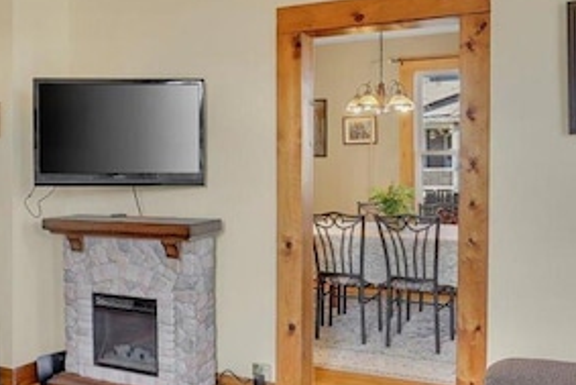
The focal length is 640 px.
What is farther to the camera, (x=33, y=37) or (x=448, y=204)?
(x=448, y=204)

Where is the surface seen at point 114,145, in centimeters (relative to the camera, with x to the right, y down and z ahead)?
(-99, -27, 363)

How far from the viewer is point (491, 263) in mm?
2948

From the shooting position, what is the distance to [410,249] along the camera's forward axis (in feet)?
15.0

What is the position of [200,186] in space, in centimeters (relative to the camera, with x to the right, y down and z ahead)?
(-51, -4, 366)

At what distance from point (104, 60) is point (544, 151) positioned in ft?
8.55

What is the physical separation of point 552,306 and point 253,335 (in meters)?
1.58

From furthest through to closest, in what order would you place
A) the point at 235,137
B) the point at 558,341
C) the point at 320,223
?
the point at 320,223
the point at 235,137
the point at 558,341

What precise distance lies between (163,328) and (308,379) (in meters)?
0.85

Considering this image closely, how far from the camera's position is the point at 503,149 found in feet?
9.55

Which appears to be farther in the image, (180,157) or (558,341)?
(180,157)

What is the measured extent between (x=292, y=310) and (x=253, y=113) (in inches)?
43.3

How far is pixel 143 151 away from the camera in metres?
3.62

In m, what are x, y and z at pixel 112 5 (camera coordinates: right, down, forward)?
(-1.08, -1.15, 3.90)

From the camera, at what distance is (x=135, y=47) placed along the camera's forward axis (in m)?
3.83

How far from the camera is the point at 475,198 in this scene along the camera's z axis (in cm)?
296

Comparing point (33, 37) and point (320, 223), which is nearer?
point (33, 37)

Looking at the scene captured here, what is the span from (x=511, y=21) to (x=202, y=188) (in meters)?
1.86

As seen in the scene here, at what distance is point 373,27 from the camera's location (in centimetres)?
322

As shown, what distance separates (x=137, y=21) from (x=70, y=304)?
1.75 m

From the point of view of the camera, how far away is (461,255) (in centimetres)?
303

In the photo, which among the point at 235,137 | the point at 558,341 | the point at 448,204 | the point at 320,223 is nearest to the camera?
the point at 558,341

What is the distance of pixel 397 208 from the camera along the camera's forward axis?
16.3 ft
